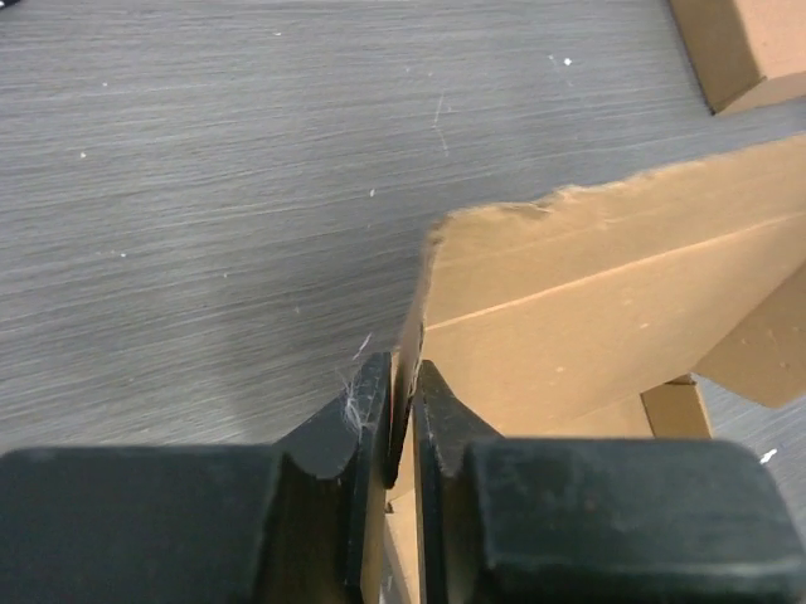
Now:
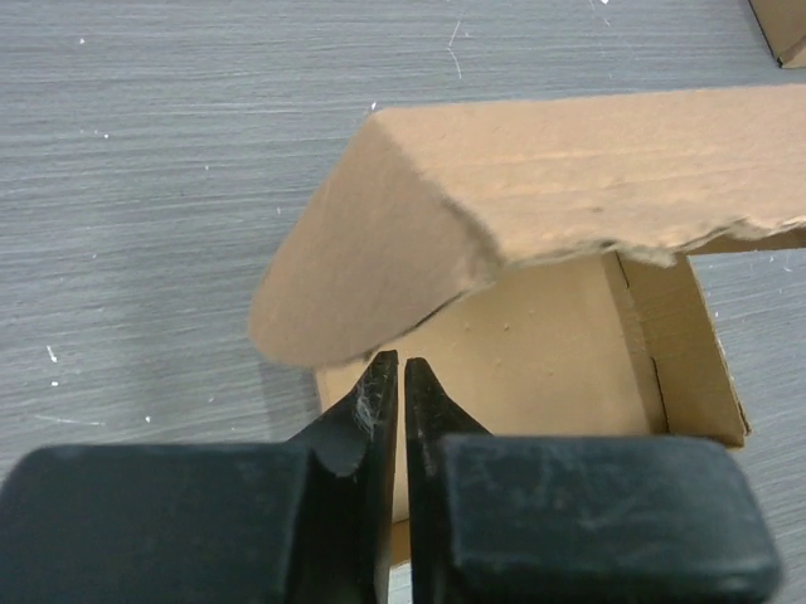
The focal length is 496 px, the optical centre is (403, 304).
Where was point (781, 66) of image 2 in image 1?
[714, 114]
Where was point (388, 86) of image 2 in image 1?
[383, 171]
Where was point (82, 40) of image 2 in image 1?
[83, 154]
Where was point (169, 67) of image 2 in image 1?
[174, 174]
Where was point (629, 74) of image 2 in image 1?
[591, 135]
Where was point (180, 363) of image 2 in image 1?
hidden
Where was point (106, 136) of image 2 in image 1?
[123, 255]
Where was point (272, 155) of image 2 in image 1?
[284, 255]
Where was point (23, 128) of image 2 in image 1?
[39, 257]
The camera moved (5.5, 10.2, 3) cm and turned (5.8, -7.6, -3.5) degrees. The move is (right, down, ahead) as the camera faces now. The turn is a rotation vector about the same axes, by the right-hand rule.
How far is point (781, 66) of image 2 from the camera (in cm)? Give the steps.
Same point in image 1: (714, 114)
Lens distortion: small
Without the rotation = (714, 114) rotated by (-5.8, 7.6, 3.5) degrees = (813, 176)
Shift in y = 176 - 66 = 110 px
Pixels from centre = 176 - 304 = -128 px
Depth = (focal length * move down - pixels from centre * move ahead) / shift = (496 * 10.2 - (-128) * 3) / 110 = (5059.2 - (-384)) / 110 = 5443.2 / 110 = 49.5 cm
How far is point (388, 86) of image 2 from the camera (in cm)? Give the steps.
Same point in image 1: (383, 171)
Lens distortion: small
Without the rotation = (383, 171) rotated by (-5.8, 7.6, 3.5) degrees = (455, 224)
Shift in y = 224 - 86 = 138 px
Pixels from centre = 224 - 304 = -80 px
Depth = (focal length * move down - pixels from centre * move ahead) / shift = (496 * 10.2 - (-80) * 3) / 138 = (5059.2 - (-240)) / 138 = 5299.2 / 138 = 38.4 cm
